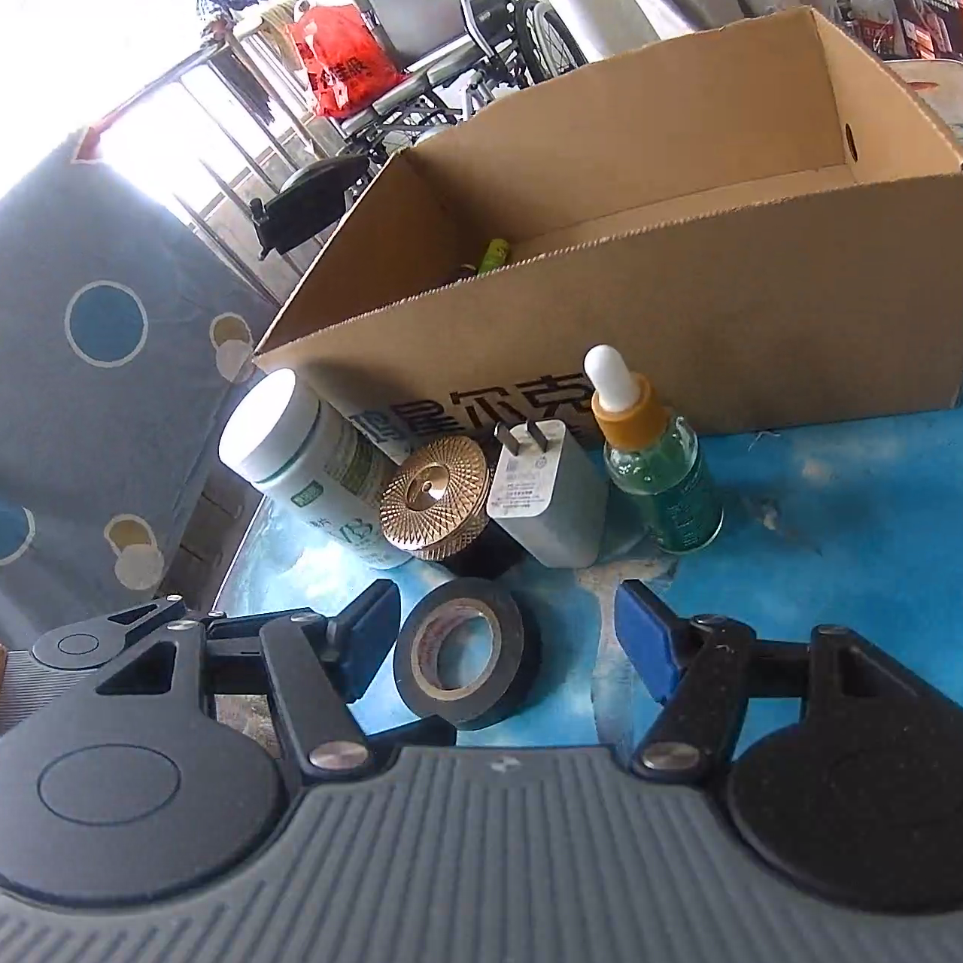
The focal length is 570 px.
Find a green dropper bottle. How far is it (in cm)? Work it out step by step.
Pixel: (654, 453)
Edge pixels: (605, 463), (692, 430)
Size in the image = √((692 − 605)² + (463 − 430)²) = 93 px
Physical size ≈ 3.2 cm
Distance = focal length × physical size / size in the image = 570 × 3.2 / 93 = 19.6 cm
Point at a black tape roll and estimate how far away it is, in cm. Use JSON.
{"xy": [499, 691], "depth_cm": 21.5}
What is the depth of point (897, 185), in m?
0.122
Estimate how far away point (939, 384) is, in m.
0.181
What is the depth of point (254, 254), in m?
1.557
